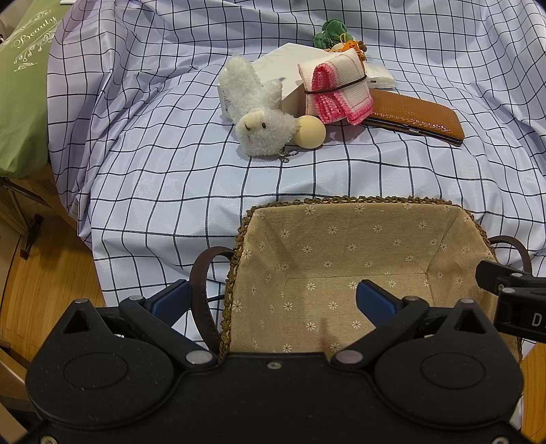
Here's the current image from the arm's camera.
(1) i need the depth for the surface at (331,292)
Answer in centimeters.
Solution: 26.6 cm
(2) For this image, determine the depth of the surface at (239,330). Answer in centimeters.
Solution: 16.6 cm
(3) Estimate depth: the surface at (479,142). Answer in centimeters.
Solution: 25.0 cm
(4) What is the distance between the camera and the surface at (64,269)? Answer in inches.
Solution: 34.3 in
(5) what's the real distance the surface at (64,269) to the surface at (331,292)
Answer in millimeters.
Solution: 1223 mm
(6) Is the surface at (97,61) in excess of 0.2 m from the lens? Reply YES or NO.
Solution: YES
